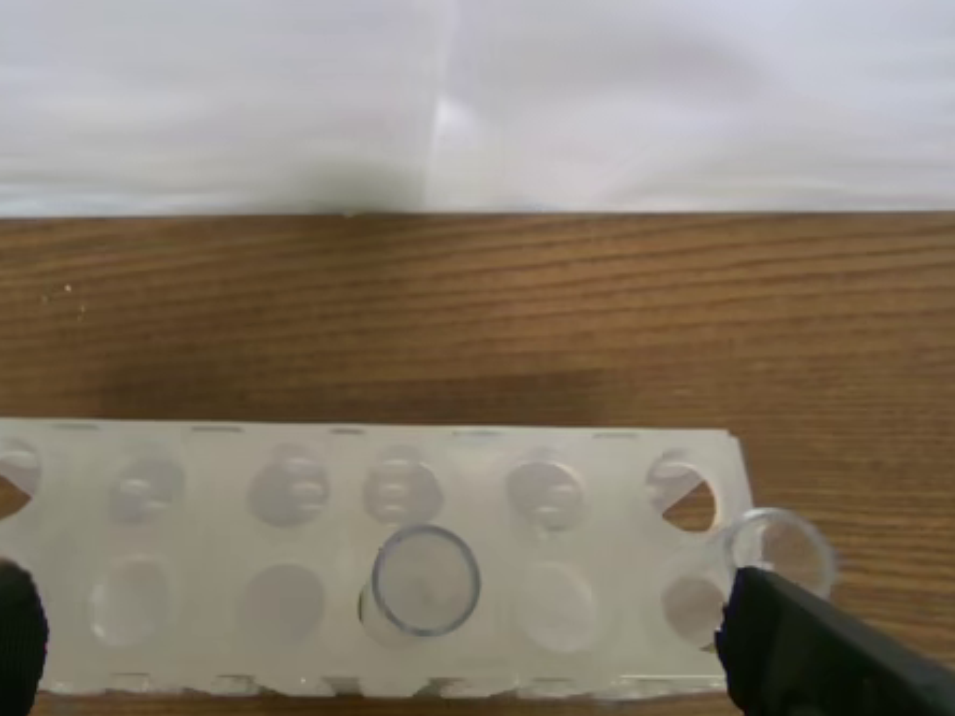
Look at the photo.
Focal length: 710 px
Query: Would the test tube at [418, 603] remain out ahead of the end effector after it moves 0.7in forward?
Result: Yes
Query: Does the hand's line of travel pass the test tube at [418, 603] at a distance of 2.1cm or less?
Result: No
